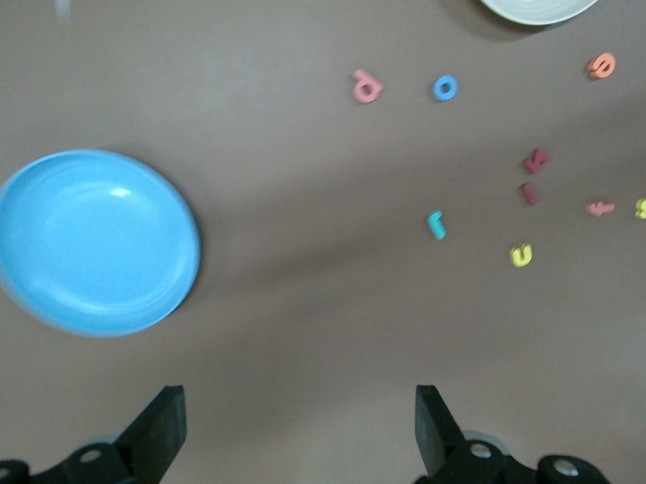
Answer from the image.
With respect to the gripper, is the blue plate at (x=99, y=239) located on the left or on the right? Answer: left
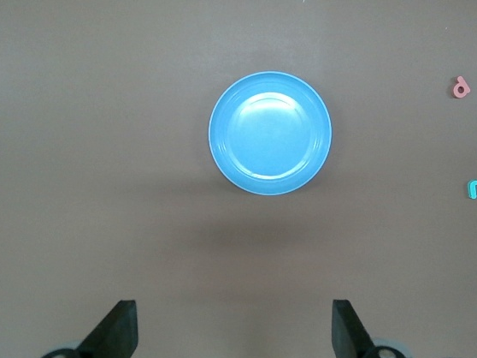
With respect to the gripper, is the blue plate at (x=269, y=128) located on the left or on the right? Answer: right
